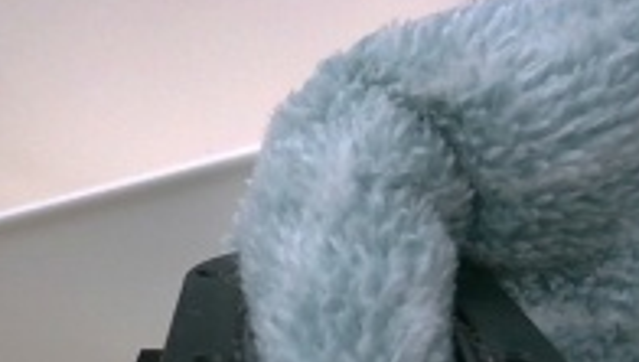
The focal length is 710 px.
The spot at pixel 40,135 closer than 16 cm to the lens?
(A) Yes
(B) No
B
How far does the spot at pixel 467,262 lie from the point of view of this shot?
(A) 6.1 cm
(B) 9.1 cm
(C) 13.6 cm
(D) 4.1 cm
B
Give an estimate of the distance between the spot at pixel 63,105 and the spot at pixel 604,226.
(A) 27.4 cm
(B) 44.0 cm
A
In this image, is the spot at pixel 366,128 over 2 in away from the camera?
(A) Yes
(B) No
A
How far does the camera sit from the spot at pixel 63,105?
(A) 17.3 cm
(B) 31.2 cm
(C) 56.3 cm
B
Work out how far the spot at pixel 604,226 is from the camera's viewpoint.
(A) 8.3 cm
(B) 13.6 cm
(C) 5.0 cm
A
